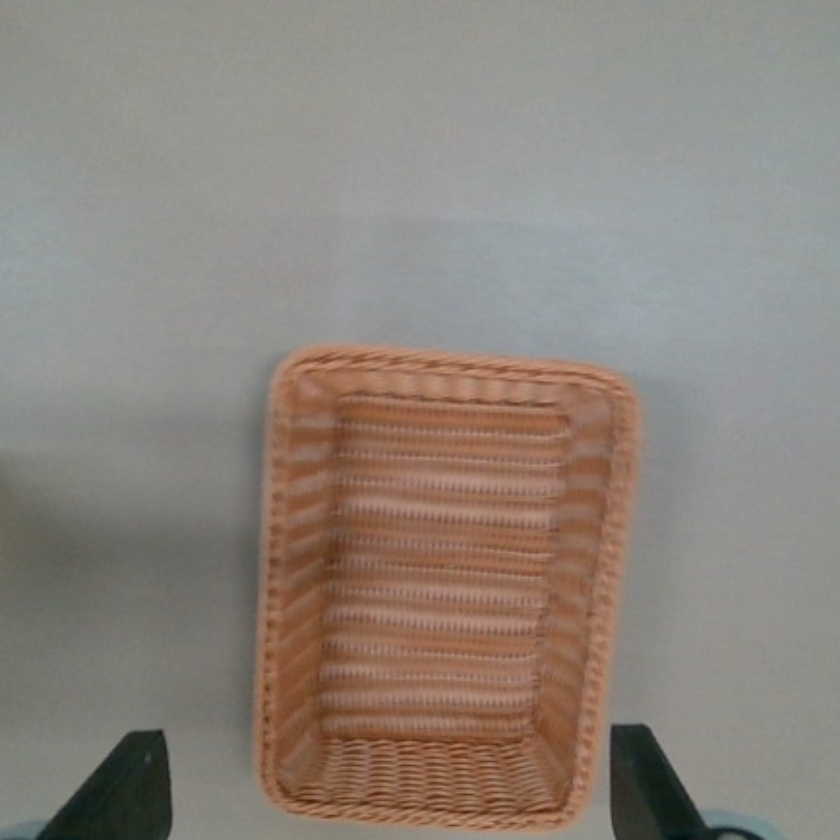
(1) tcp to the basket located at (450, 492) along the approach axis, how far
Solution: 0.388 m
(2) How far across, left or right, is the basket from the jaws?
Solution: 0.021 m to the right
